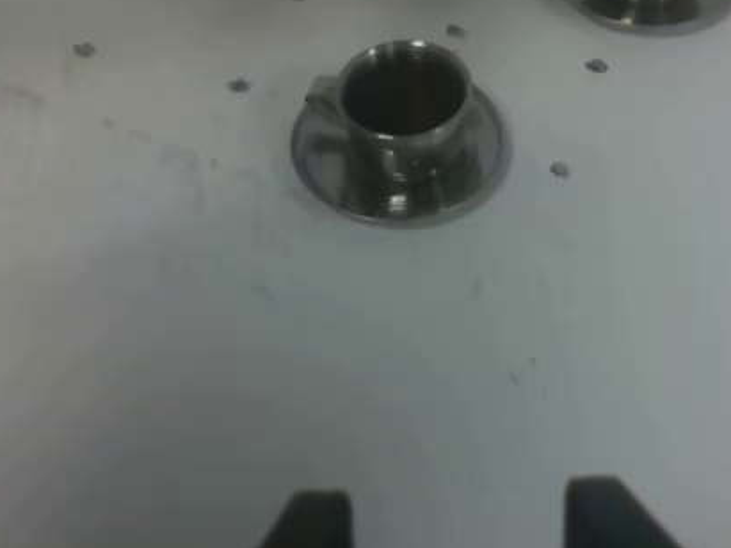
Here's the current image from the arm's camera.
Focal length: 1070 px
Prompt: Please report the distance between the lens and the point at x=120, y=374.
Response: 41.7 centimeters

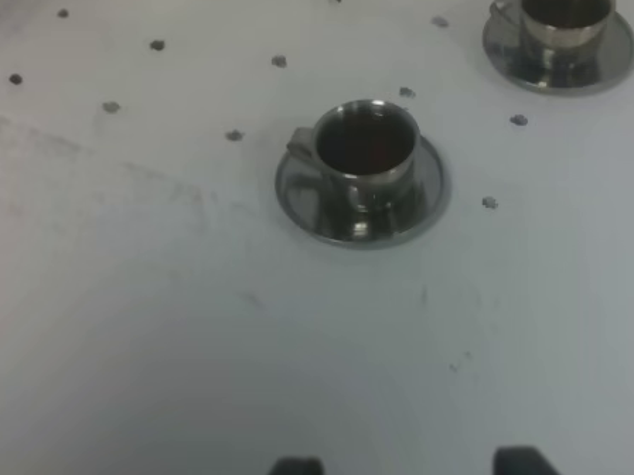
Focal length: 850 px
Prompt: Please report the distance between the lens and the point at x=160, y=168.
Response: 50.2 centimeters

